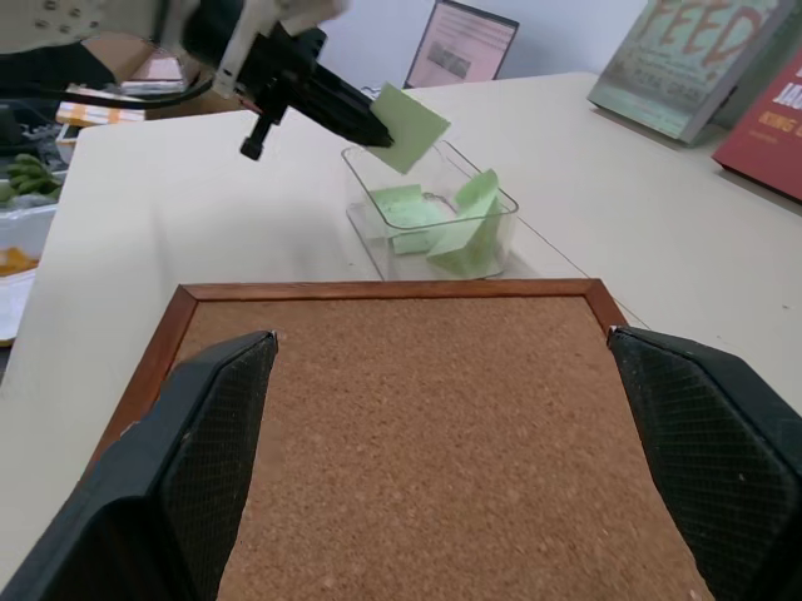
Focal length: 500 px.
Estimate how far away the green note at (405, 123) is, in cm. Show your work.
Physical span ≈ 4.8 cm
Edge pixels: (381, 160), (419, 102)
Span in the image = sqrt((419 - 381)^2 + (160 - 102)^2) = 69 px
Depth = focal length * physical span / span in the image = 500 * 4.8 / 69 = 34.8 cm
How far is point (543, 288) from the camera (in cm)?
33.5
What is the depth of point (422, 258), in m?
0.360
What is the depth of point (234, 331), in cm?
29.9
